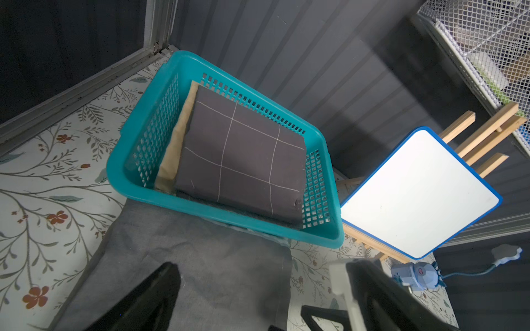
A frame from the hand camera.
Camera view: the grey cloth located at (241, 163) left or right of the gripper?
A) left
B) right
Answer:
A
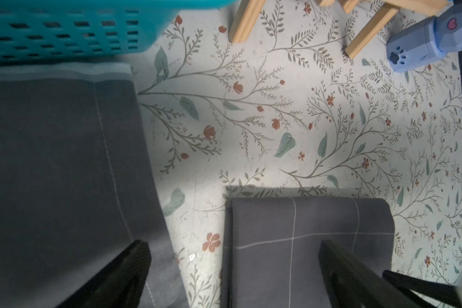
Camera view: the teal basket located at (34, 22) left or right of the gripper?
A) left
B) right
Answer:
A
